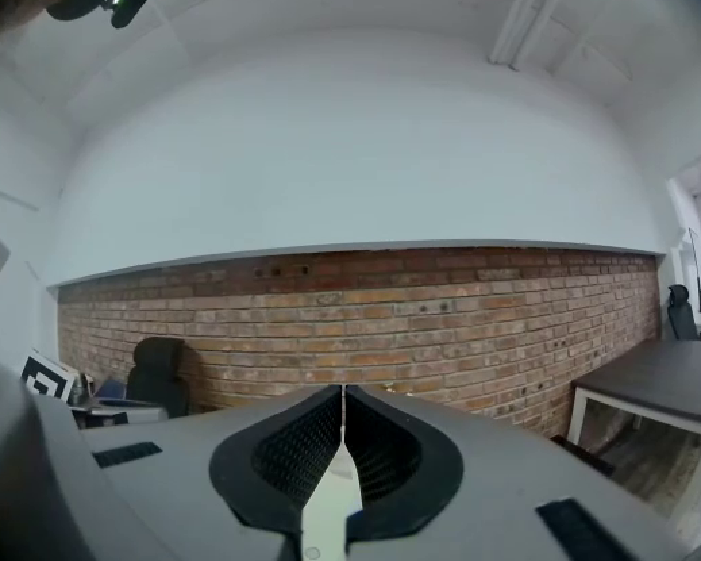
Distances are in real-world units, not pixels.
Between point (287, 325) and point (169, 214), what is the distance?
700 millimetres

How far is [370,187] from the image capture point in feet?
2.20

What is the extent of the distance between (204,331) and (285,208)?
24.42 inches

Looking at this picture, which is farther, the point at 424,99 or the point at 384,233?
the point at 424,99

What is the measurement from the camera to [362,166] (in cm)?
68.4

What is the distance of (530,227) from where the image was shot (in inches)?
25.18

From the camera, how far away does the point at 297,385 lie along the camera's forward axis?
2.344 ft

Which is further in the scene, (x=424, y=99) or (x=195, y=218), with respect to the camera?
(x=424, y=99)

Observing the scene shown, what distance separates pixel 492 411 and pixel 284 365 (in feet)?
2.90

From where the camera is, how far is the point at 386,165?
0.68m

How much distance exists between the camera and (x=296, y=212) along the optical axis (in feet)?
2.18

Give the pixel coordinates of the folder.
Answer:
(326, 518)

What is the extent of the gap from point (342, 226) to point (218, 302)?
1.985 feet

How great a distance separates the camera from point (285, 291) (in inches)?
30.36

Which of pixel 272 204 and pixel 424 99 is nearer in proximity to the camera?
pixel 272 204

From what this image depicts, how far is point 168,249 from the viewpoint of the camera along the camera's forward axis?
661 mm

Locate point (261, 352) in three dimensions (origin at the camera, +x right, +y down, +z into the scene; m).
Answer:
(-0.349, 0.280, 0.737)

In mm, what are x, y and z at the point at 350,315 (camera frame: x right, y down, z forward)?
(0, 131, 752)
